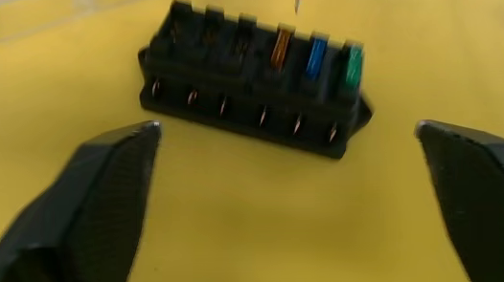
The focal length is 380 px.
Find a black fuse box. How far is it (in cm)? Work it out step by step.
Pixel: (241, 75)
Opposite edges: (143, 48), (369, 107)
Apparent size = sqrt((369 - 143)^2 + (107 - 48)^2) = 234 px
Physical size: about 10.3 cm
Depth = focal length * physical size / apparent size = 380 * 10.3 / 234 = 16.7 cm
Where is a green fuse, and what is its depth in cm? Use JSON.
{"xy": [355, 54], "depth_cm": 16.1}
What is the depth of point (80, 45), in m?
0.19
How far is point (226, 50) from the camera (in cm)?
16.0
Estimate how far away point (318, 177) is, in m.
0.17
